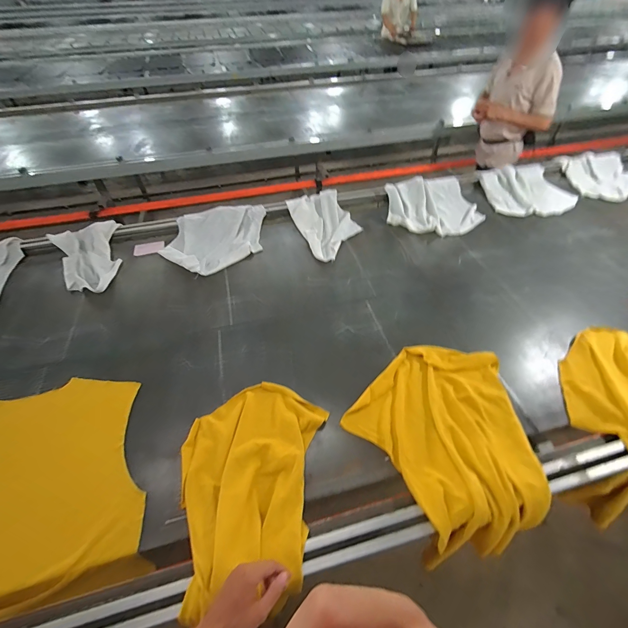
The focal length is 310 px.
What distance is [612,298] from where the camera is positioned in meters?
1.01

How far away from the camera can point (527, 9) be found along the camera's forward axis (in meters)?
1.55

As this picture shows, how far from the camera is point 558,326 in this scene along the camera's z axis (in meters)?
0.96

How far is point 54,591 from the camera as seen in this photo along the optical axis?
2.015ft

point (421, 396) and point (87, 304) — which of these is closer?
point (421, 396)

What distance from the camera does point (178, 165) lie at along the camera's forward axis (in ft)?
6.13

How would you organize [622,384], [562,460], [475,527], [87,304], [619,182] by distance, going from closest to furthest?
1. [475,527]
2. [562,460]
3. [622,384]
4. [87,304]
5. [619,182]

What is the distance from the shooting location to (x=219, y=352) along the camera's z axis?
929 millimetres

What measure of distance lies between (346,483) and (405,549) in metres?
0.74

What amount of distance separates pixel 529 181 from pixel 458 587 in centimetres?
176.9

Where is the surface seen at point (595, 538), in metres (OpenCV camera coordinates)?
(1.109, 0.886, 1.237)

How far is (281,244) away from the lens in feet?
4.13

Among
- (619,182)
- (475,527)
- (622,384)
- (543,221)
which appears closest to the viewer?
(475,527)

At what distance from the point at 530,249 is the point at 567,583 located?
1.26 m

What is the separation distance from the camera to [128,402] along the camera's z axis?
0.84 metres

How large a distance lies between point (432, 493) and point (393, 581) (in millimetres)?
798

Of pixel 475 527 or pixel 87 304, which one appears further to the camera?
pixel 87 304

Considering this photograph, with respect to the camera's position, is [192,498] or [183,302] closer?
[192,498]

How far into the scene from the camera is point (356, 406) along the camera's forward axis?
0.81 metres

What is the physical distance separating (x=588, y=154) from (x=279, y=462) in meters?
2.16

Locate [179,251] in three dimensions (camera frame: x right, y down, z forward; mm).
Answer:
(-511, -237, 1192)

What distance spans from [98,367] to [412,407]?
2.884 ft

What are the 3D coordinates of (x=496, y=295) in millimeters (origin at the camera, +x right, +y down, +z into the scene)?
(618, -62, 1060)
